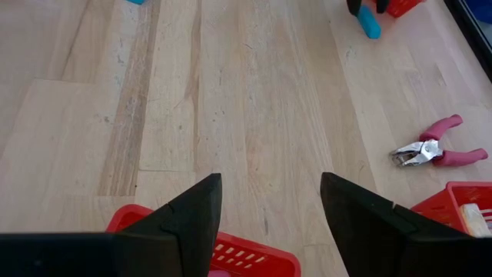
How far forward until the jaws are level with the red basket at (243, 257)? (in metres) A rough figure will do.
0.03 m
How far forward until the jaws are level with the blue Ticonderoga eraser at (371, 27)?
[a] 0.31 m [b] 0.54 m [c] 0.92 m
[a] 0.31 m
How far forward until the jaws are level with the pink-handled pliers?
[a] 0.16 m [b] 0.10 m [c] 0.06 m
[a] 0.16 m
How far forward until the jaws are level with the pink handle at (433, 134)?
[a] 0.05 m [b] 0.19 m [c] 0.35 m [d] 0.10 m
[b] 0.19 m
Is the pink handle at (433, 134) on the left or right of the gripper as seen in the photo?
[a] right [b] left
[a] right
quick check: the blue Ticonderoga eraser at (371, 27) left or right of the tool tip
[a] right [b] left
[a] right
Should the TCP slide left or right to align with the red basket at (243, 257)?
[a] left [b] right
[a] left
Which way, and how far, should the hand shift sideways to be centered on the pink-handled pliers?
[a] right 0.19 m [b] left 0.19 m
[a] right 0.19 m
